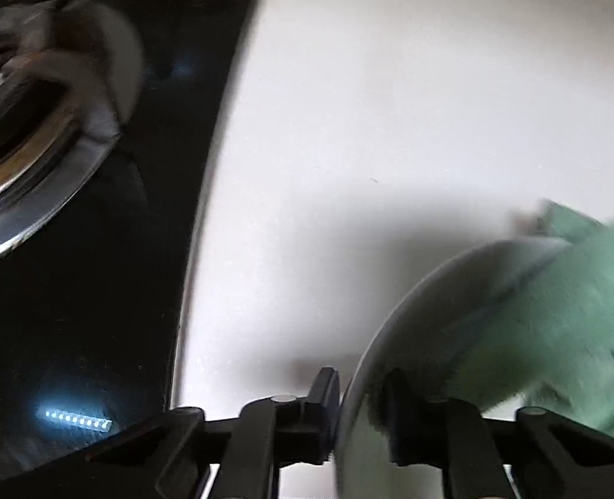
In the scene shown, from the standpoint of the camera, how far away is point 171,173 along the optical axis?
0.776ft

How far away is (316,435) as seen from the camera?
0.314 ft

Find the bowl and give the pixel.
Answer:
[401, 316]

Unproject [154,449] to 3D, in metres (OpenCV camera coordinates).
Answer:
(-0.033, 0.041, 0.083)

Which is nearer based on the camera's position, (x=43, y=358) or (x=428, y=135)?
(x=43, y=358)

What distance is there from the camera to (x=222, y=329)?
217mm

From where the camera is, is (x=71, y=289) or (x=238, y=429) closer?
(x=238, y=429)

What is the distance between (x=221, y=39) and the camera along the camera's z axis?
27.2cm

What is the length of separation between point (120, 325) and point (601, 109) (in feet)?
1.305

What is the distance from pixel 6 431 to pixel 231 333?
137 mm

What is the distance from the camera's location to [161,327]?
0.210 meters

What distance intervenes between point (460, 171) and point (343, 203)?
8.2 cm

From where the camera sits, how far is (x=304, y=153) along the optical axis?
25.4 centimetres

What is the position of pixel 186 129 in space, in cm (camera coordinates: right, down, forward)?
(-7.2, -7.0, 24.6)

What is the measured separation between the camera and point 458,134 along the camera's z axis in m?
0.275

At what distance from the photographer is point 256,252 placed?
9.12 inches

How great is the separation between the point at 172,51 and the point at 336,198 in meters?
0.149

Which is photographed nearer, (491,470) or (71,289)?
(491,470)
